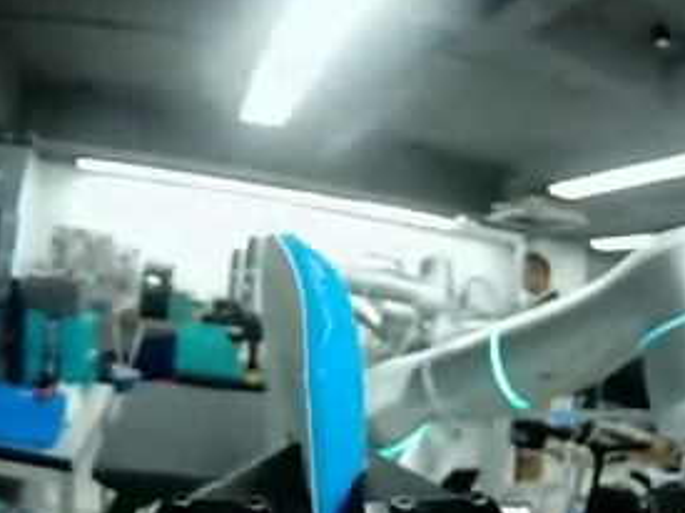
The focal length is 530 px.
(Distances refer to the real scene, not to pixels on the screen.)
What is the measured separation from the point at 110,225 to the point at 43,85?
1578mm

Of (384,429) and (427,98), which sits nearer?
(384,429)

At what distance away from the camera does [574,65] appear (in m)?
2.857

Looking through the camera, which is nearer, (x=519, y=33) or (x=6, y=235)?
(x=6, y=235)

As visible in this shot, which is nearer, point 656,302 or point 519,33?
point 656,302

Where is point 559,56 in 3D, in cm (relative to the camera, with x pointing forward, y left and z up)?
(277.2, -128.4, 118.4)

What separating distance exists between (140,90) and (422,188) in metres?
2.875

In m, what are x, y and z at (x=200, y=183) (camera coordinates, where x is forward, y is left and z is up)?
(5.052, 1.398, 0.729)

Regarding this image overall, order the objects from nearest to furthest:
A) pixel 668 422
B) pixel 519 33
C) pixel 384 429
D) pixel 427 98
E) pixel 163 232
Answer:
pixel 668 422 < pixel 384 429 < pixel 519 33 < pixel 427 98 < pixel 163 232

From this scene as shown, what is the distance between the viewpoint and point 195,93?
4.283m

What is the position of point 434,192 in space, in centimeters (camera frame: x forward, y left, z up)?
(527.2, -93.5, 64.3)

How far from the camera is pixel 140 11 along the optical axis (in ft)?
10.242

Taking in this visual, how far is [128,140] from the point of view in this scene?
462.7 centimetres

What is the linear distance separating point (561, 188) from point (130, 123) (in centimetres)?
399.6

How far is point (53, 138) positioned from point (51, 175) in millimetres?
395

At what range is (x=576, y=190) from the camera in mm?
4222

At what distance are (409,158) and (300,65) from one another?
294.4 centimetres

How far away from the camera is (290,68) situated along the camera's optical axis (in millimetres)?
2525

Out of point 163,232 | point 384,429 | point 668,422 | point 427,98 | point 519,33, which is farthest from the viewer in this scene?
point 163,232

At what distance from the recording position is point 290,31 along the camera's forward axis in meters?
2.186

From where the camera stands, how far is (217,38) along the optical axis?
3423 millimetres

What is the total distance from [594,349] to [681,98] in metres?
3.627

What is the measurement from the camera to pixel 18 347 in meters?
1.582
